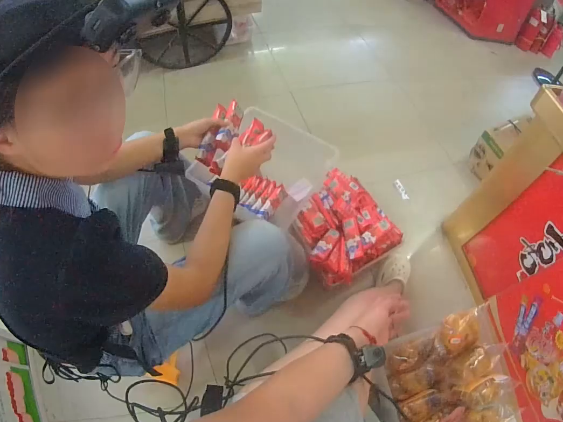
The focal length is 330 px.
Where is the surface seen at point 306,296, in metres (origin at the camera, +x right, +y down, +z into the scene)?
(0.078, 0.271, 1.024)

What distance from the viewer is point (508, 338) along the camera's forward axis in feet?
2.953

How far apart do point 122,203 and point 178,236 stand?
44.2 centimetres

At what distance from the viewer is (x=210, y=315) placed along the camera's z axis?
602 mm

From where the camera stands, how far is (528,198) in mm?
779

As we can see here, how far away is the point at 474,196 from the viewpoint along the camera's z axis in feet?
3.639

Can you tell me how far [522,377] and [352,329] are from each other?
894mm

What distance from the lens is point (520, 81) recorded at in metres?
2.019

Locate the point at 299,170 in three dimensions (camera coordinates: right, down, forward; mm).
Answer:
(52, -121, 980)

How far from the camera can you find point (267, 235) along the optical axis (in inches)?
24.56

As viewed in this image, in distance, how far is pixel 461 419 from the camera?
0.530 metres

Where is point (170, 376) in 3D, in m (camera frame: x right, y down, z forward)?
(-0.333, 0.483, 0.849)

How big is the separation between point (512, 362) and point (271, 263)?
97.6 cm

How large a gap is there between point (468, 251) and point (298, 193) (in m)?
0.712

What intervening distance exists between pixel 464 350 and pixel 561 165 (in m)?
0.514

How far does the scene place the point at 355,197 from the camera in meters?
1.071

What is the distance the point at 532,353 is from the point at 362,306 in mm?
751

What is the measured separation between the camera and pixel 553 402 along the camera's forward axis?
665 mm
